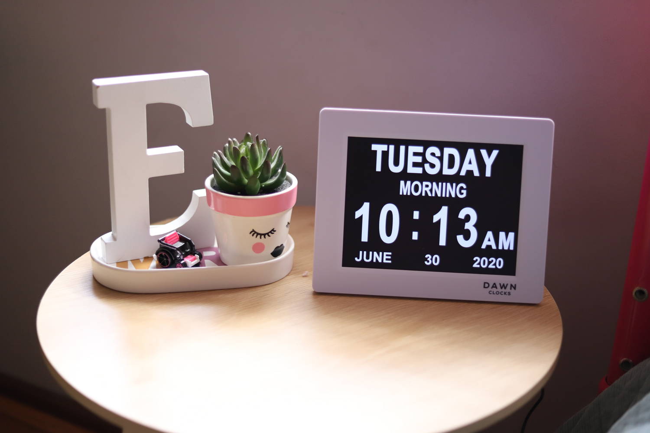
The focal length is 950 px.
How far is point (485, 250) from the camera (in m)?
0.878
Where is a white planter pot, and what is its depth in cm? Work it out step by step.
Location: (251, 222)
Opposite edges: (214, 233), (290, 211)
Apparent span = √((290 - 214)² + (233 - 211)²) = 79 px
True span ≈ 7.4 cm
Distance = focal length × true span / apparent span = 950 × 7.4 / 79 = 89.0 cm
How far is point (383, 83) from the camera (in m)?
1.094
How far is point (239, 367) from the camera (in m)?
0.778
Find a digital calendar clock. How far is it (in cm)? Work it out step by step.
Location: (431, 206)
Opposite edges: (316, 198), (547, 211)
Apparent span = √((547 - 316)² + (211 - 198)²) = 231 px
True span ≈ 21.3 cm
Distance = focal length × true span / apparent span = 950 × 21.3 / 231 = 87.6 cm
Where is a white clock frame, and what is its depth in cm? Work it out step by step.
Location: (431, 131)
Opposite edges: (316, 201), (547, 203)
Apparent span = √((547 - 316)² + (203 - 201)²) = 231 px
True span ≈ 21.2 cm
Distance = focal length × true span / apparent span = 950 × 21.2 / 231 = 87.2 cm
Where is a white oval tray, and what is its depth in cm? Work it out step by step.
Location: (188, 276)
Opposite edges: (94, 274), (289, 270)
Apparent span = √((289 - 94)² + (274 - 270)²) = 195 px
True span ≈ 18.2 cm
Distance = focal length × true span / apparent span = 950 × 18.2 / 195 = 88.7 cm
